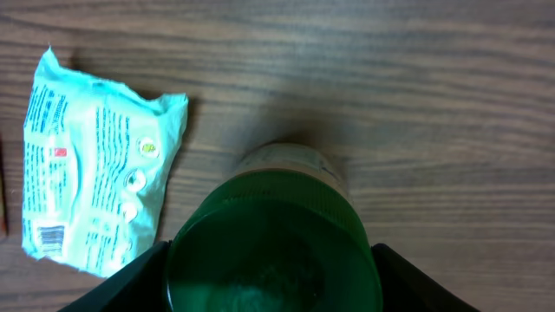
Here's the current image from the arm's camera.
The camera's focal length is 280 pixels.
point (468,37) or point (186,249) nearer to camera point (186,249)
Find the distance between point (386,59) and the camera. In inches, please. 5.7
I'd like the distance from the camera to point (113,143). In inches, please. 5.5
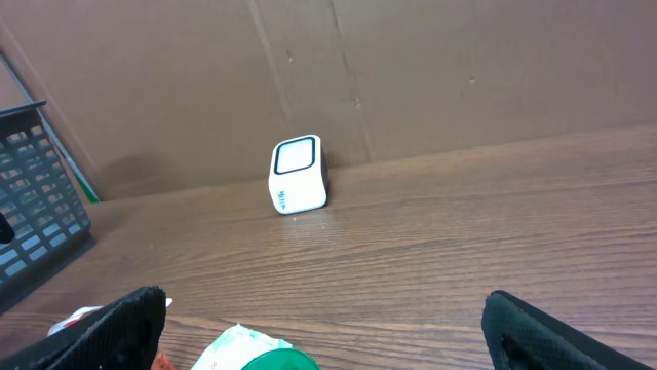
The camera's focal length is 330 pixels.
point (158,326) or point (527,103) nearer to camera point (158,326)
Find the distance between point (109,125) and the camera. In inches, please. 31.7
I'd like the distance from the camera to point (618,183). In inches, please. 15.2
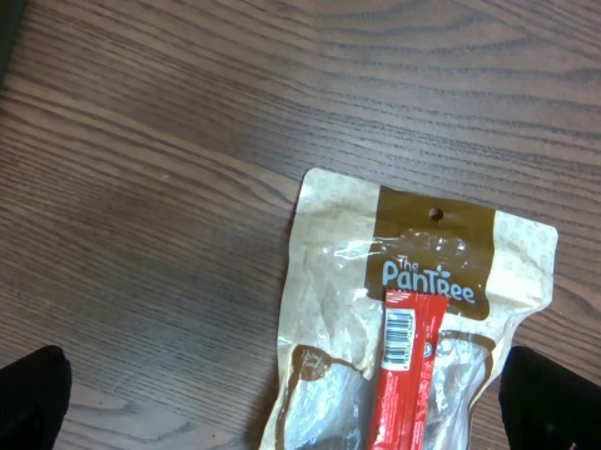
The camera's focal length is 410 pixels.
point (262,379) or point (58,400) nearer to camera point (58,400)
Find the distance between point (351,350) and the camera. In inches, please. 8.9
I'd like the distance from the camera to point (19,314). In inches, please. 9.1
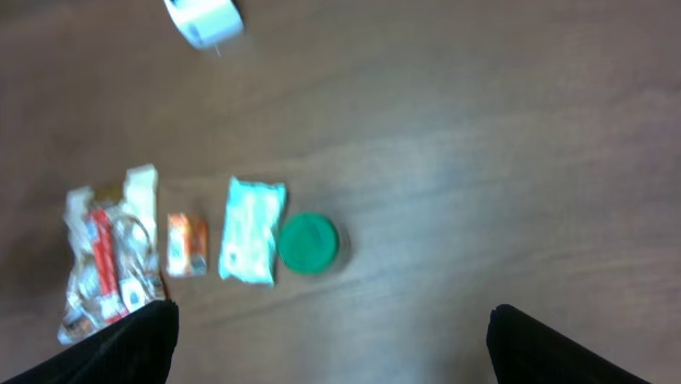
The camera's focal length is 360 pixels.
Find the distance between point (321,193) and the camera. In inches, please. 18.6
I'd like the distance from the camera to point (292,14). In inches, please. 20.8
